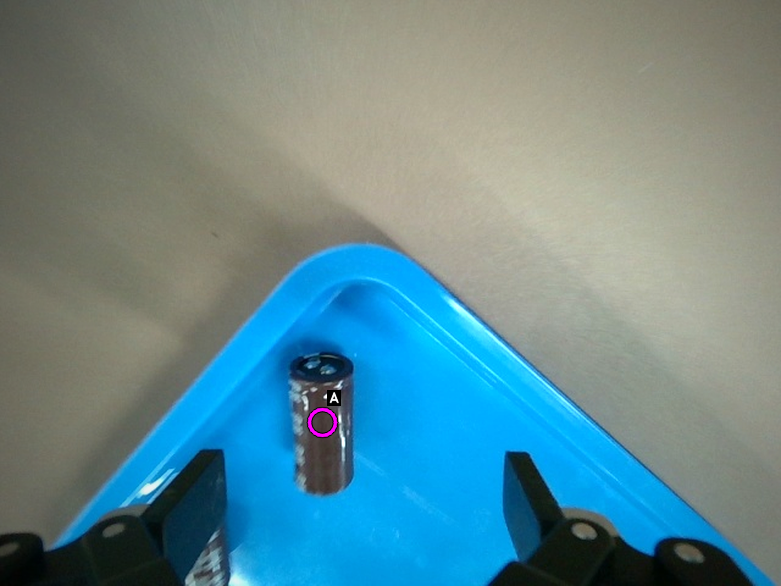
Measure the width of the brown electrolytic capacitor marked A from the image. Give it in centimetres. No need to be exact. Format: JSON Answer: {"answer_cm": 3}
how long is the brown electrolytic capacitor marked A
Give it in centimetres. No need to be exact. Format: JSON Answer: {"answer_cm": 7}
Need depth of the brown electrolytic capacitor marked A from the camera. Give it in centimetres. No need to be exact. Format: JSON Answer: {"answer_cm": 21}
